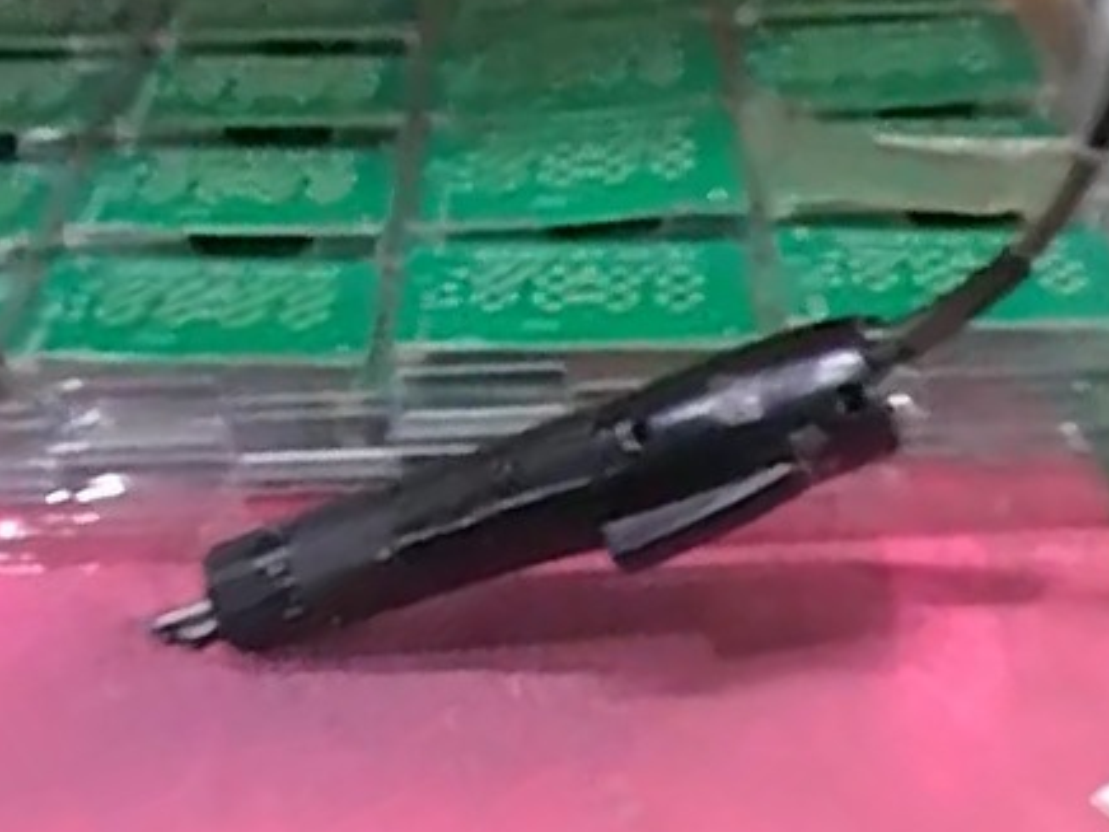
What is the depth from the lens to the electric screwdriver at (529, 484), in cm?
41.0
